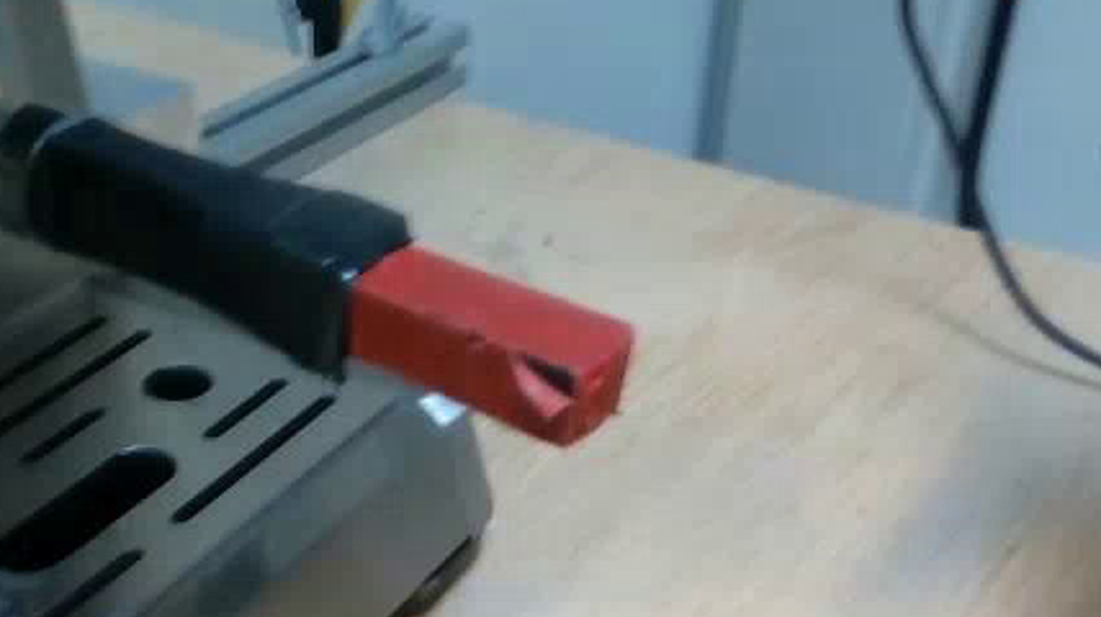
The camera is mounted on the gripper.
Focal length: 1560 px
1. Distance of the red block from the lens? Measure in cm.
Roughly 25.1 cm
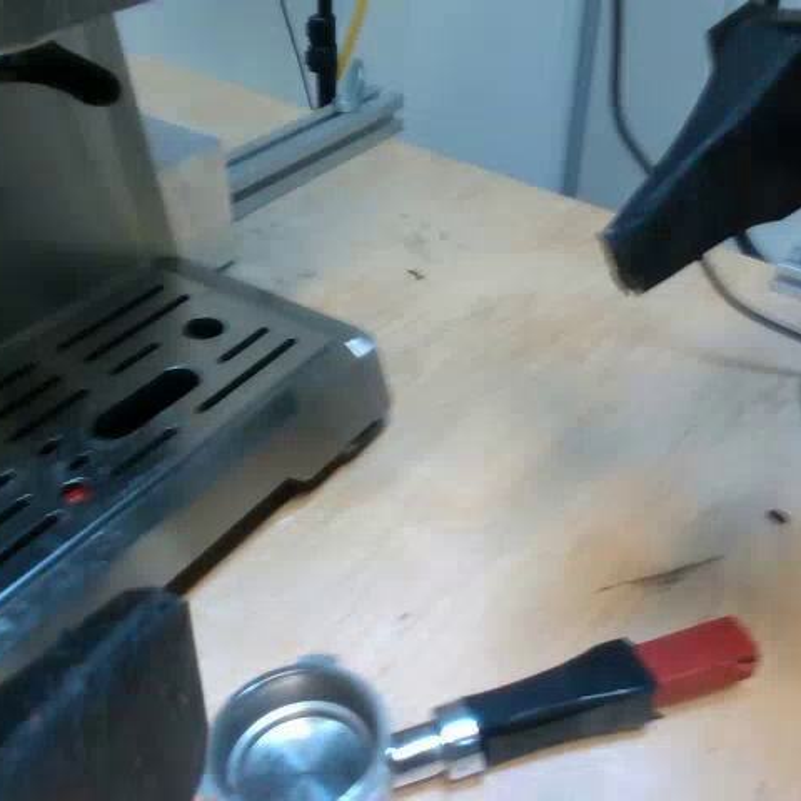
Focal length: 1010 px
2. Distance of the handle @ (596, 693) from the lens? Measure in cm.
Roughly 36.3 cm
